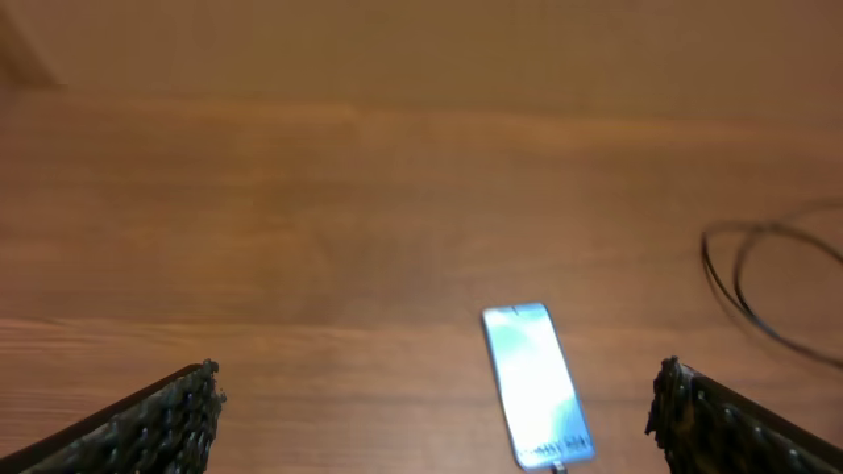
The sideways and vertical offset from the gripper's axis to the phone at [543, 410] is 11.9 cm right and 26.7 cm down.
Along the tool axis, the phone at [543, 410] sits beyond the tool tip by 23.4 cm.
